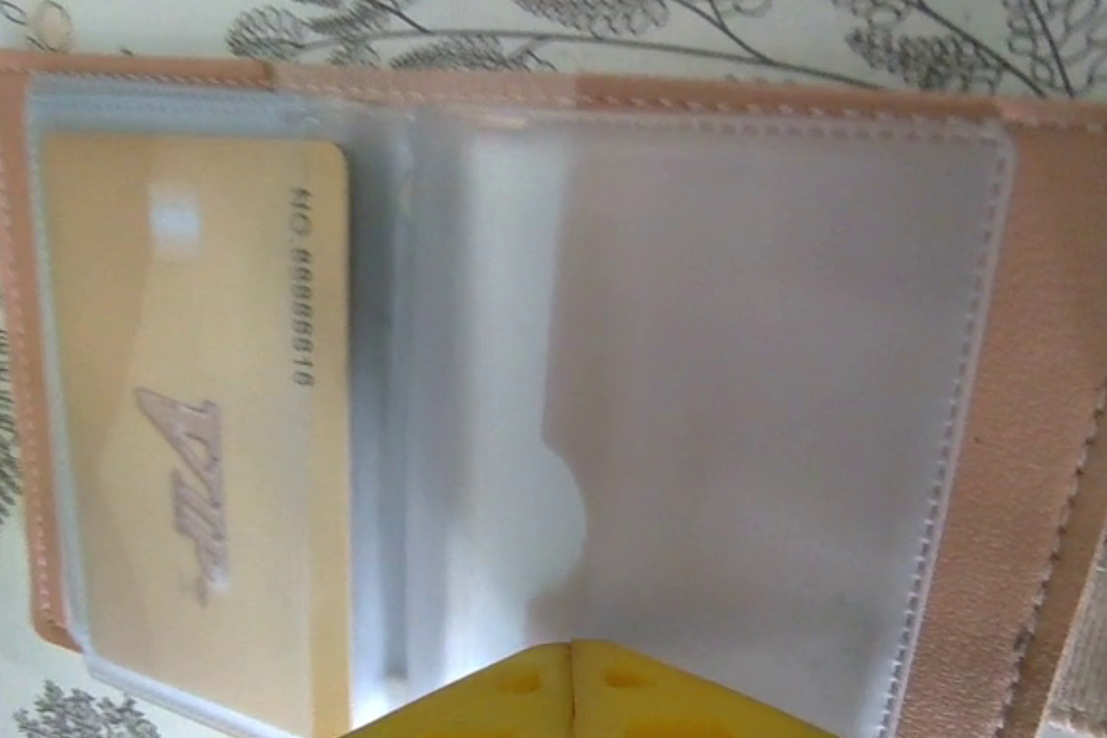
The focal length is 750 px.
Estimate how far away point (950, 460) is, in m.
0.078
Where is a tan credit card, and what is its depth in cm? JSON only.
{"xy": [196, 291], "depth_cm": 10.4}
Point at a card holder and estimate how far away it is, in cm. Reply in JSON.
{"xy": [700, 396], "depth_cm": 8.4}
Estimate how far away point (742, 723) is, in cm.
7.0
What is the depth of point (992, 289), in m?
0.074
